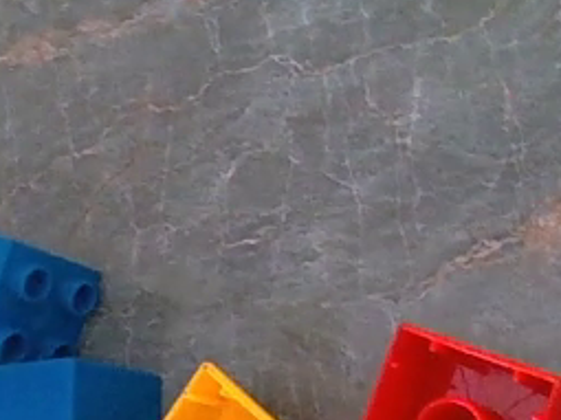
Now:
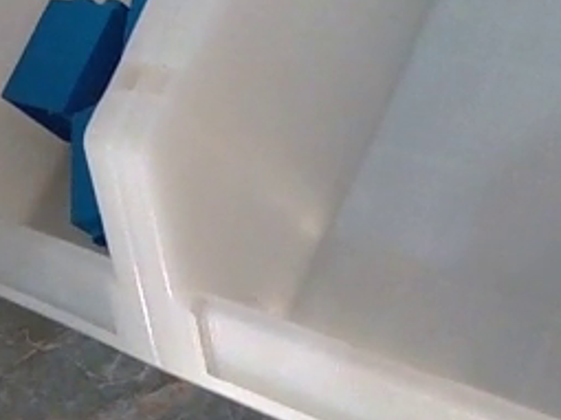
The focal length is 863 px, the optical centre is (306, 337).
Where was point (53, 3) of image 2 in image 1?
out of view
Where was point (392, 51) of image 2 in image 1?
out of view
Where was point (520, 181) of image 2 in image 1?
out of view
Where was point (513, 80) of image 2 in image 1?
out of view
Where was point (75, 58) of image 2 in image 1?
out of view
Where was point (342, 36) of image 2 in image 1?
out of view
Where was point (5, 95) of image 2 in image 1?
out of view
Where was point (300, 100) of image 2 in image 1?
out of view
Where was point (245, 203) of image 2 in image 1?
out of view
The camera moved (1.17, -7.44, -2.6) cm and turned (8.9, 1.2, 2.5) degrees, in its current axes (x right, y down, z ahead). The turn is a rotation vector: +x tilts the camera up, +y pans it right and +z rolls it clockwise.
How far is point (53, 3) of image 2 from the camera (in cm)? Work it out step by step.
Same point in image 1: out of view, so can't triangulate
Depth ≈ 28.3 cm
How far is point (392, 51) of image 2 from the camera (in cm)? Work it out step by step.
Same point in image 1: out of view, so can't triangulate
Depth ≈ 24.2 cm
